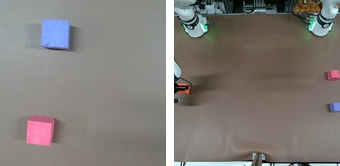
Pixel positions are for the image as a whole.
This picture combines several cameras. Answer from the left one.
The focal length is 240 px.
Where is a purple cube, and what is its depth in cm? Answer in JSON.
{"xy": [55, 34], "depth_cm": 53.7}
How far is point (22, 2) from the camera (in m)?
0.58
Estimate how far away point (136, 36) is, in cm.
59.0
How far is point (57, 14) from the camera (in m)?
0.58
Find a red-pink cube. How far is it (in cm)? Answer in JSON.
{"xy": [40, 131], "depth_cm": 58.3}
